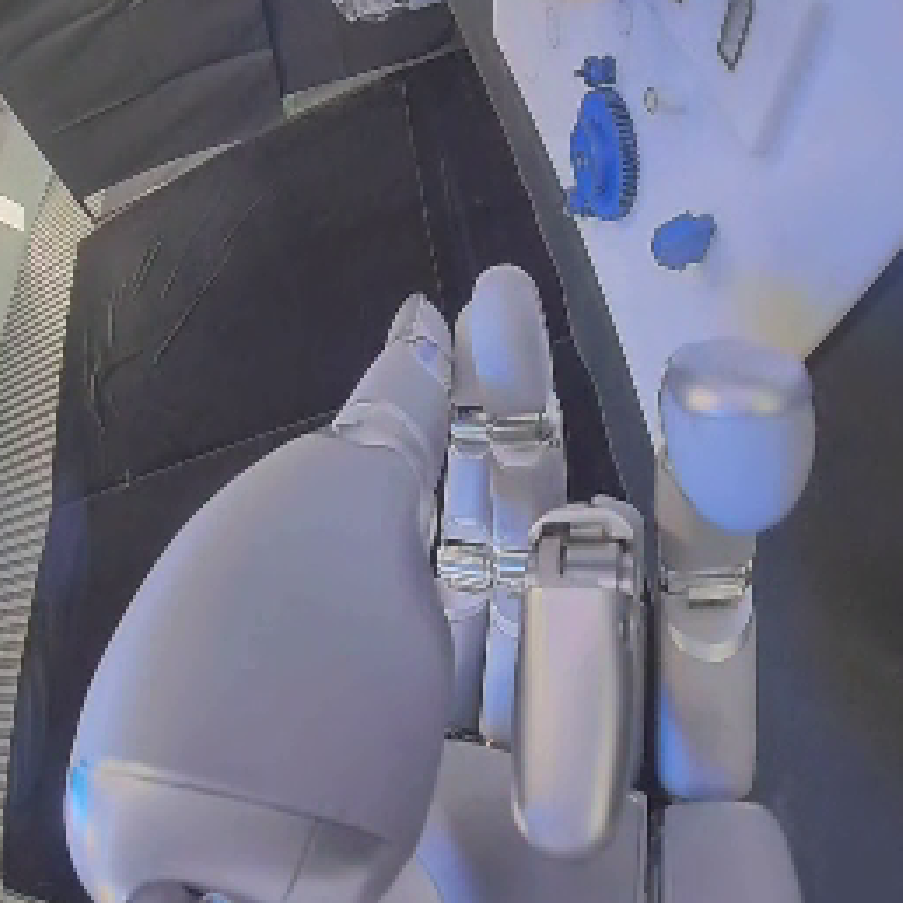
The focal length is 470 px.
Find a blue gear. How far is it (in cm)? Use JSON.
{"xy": [600, 145], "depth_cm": 22.1}
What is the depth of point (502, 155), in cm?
96.5
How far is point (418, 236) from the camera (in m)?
0.968
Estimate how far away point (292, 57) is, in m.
1.143
